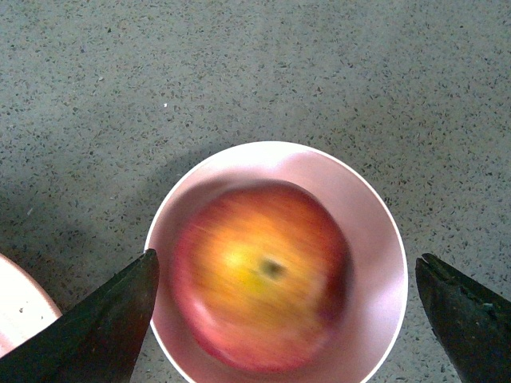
[request] Fingertips to the apple: how far (centimeters)?
[reply] 1.1 cm
[request] How far is the plate near (x=27, y=309) from the fingertips, broken down into sideways, up-down and forward-back (centimeters)?
[reply] left by 11.2 cm, down by 4.7 cm and forward by 2.1 cm
[request] State the lateral offset of the bowl near (x=377, y=329) with respect to the gripper tips. Report lengths in centimeters.
[reply] right by 3.8 cm
[request] In the wrist camera, up or down from the end effector centerline, how far is the bowl near (x=377, y=329) (centimeters)?
[reply] down by 3.5 cm
